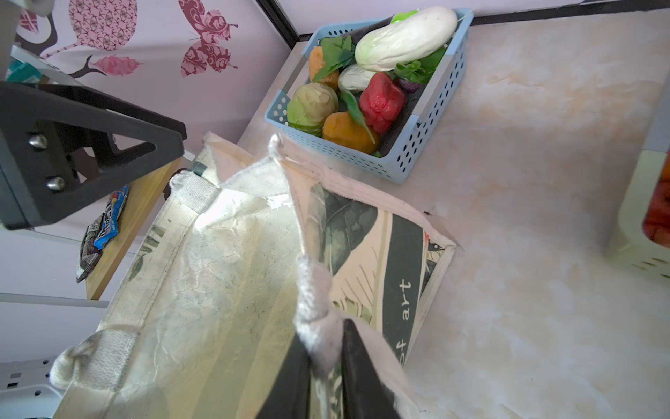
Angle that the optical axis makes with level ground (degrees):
53°
